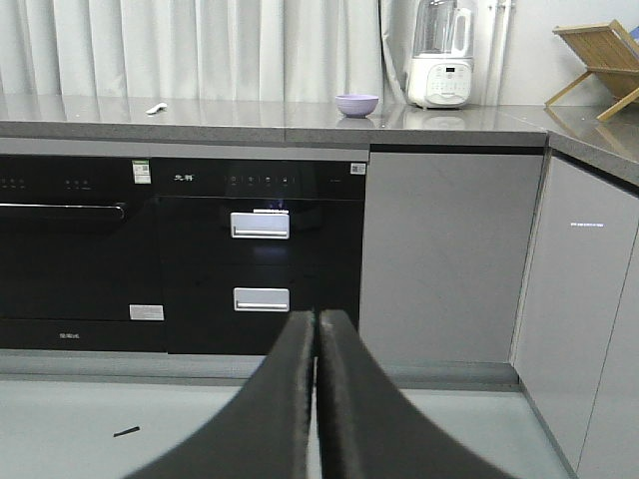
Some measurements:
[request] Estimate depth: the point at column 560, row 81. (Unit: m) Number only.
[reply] 1.86
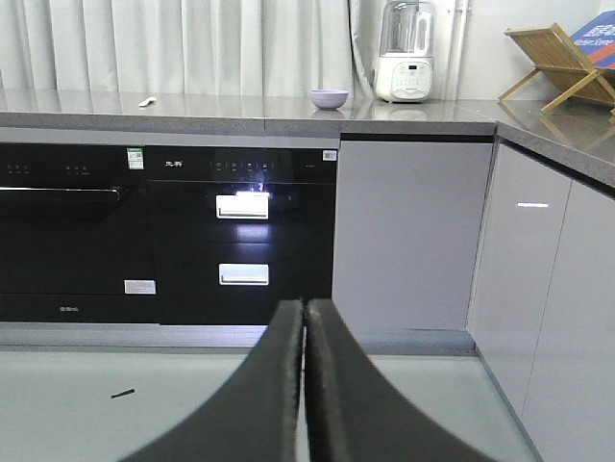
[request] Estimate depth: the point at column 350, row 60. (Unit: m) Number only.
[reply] 1.95
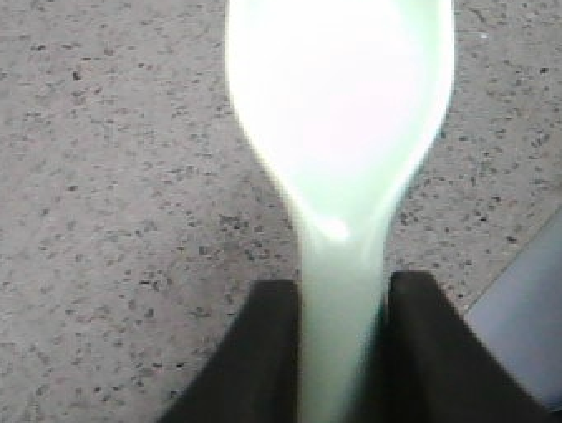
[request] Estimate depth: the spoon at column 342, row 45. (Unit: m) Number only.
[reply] 0.12
